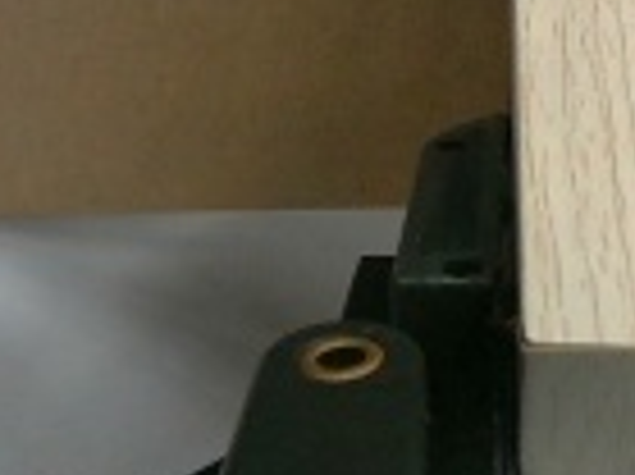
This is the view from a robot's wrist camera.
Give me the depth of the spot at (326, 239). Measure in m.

0.295 meters.

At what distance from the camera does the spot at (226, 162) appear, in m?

0.251 meters.

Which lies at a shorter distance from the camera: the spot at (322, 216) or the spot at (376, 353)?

The spot at (376, 353).

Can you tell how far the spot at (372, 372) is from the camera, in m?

0.073 meters.

